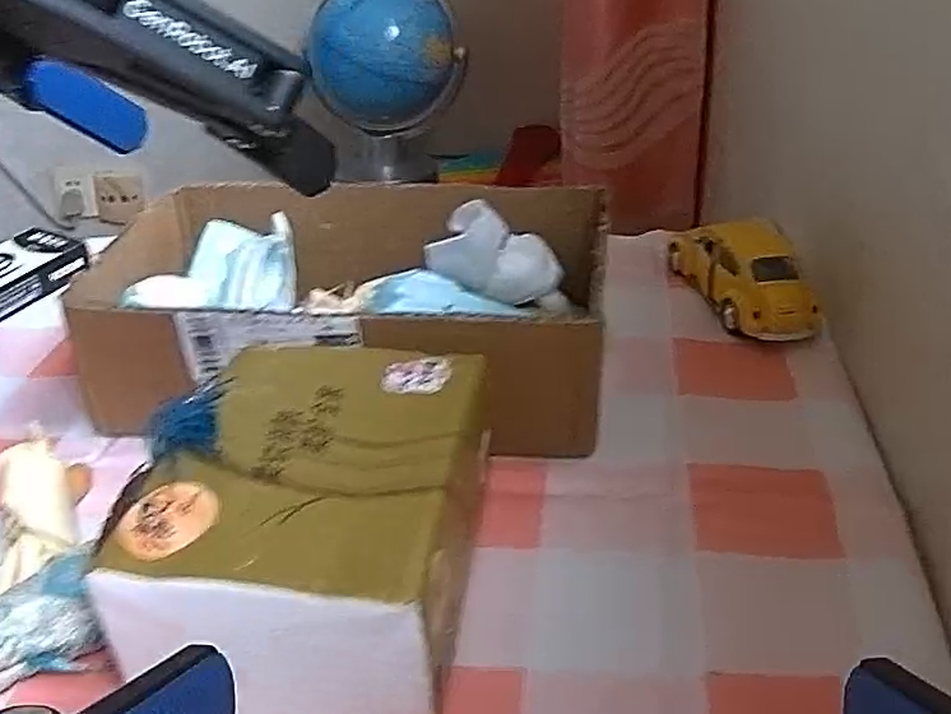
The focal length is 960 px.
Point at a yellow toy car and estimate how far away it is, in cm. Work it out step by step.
Location: (741, 265)
Edges: (708, 301), (797, 261)
Apparent size = √((797 − 708)² + (301 − 261)²) = 98 px
Actual size ≈ 5.1 cm
Distance = focal length × actual size ÷ apparent size = 960 × 5.1 ÷ 98 = 50.0 cm
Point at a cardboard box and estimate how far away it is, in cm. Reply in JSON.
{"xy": [139, 357], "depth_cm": 36.9}
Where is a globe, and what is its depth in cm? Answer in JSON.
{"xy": [386, 64], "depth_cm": 109.9}
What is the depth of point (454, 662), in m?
0.291
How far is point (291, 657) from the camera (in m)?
0.243
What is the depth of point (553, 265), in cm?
44.3
